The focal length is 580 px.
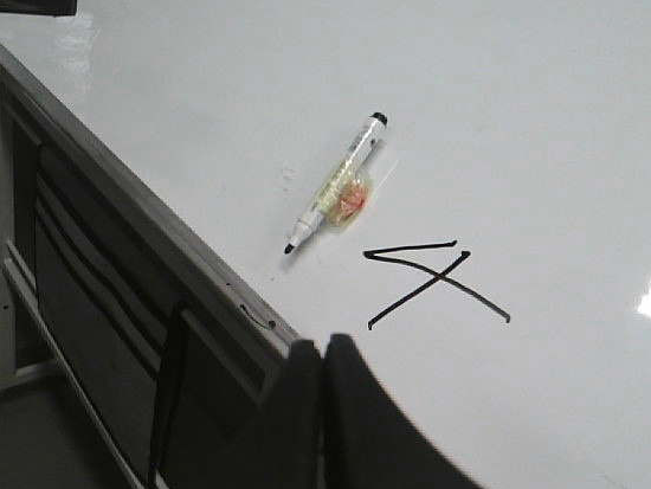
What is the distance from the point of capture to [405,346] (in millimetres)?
369

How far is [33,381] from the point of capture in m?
1.331

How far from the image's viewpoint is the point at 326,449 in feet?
0.316

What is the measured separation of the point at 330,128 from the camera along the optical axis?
1.574 ft

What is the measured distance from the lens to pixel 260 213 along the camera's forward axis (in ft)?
1.516

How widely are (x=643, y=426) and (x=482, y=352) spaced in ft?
0.291

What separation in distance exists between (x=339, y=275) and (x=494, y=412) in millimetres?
136

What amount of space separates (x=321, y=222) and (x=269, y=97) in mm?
153

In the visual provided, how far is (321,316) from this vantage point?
1.312 feet

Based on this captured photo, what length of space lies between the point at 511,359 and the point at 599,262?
80 millimetres

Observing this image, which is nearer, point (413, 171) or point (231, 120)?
point (413, 171)

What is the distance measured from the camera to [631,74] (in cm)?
40.1

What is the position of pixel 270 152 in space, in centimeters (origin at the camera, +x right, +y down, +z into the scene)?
(-4.7, -7.9, 49.1)

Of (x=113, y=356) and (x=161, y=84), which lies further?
(x=113, y=356)

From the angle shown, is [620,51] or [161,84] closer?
[620,51]

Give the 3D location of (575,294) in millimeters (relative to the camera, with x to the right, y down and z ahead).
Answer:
(149, 29, 348)

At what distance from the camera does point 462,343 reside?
357 mm

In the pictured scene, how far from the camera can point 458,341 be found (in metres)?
0.359

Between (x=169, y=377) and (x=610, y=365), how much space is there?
460 mm

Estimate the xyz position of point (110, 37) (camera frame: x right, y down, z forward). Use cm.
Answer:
(-24.8, -23.9, 66.5)

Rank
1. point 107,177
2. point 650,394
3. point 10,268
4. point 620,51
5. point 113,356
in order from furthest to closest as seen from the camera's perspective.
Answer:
point 10,268
point 113,356
point 107,177
point 620,51
point 650,394

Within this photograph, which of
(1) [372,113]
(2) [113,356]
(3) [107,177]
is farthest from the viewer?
(2) [113,356]
